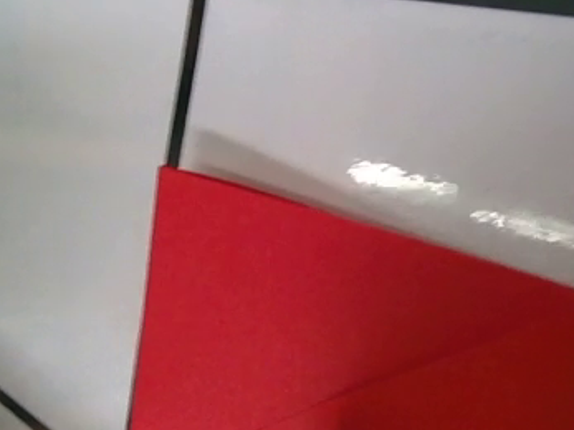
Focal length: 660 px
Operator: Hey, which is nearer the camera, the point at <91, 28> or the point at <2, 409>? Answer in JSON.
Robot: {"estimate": "point at <91, 28>"}
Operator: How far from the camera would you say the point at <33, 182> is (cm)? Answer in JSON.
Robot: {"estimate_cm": 14.3}
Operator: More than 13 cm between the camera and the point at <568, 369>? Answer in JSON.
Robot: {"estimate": false}
